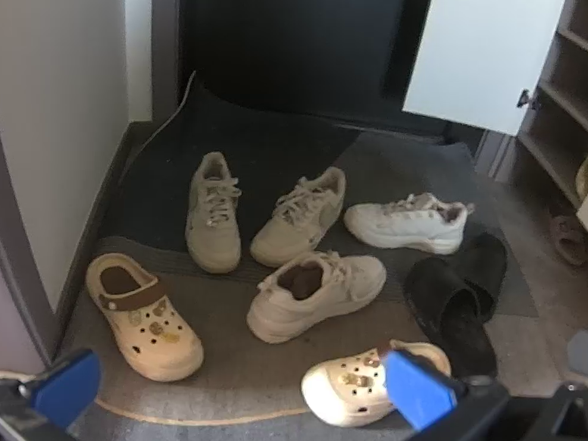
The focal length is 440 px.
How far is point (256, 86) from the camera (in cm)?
126.9
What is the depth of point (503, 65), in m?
0.971
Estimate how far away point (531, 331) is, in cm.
80.5
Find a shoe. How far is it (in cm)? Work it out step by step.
Pixel: (317, 287)
Edge pixels: (298, 256), (326, 317)
Apparent size = √((326 - 298)² + (317 - 256)²) = 67 px
Actual size ≈ 11.8 cm
Distance = focal length · actual size / apparent size = 440 · 11.8 / 67 = 77.5 cm
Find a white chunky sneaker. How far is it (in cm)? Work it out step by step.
Pixel: (423, 222)
Edge pixels: (405, 247), (410, 195)
Apparent size = √((410 - 405)² + (247 - 195)²) = 52 px
Actual size ≈ 11.4 cm
Distance = focal length · actual size / apparent size = 440 · 11.4 / 52 = 96.5 cm
